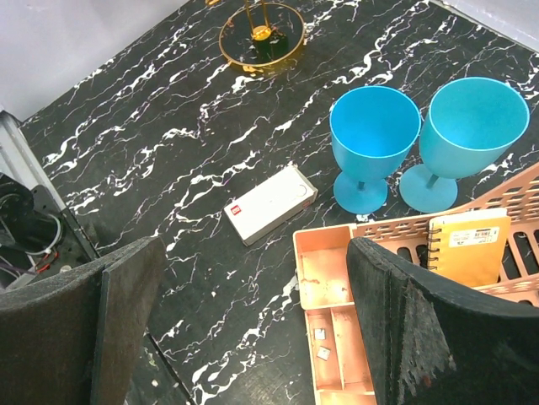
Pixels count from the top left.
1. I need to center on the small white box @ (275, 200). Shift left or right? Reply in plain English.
Compared with the jaws, the small white box @ (275, 200) is off to the right.
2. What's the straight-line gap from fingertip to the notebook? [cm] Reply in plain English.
The gap between the jaw tips and the notebook is about 29.9 cm.
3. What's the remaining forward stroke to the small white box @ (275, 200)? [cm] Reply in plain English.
Ignoring sideways offset, the small white box @ (275, 200) is ahead of the fingertips along the gripper's pointing direction by 20.5 cm.
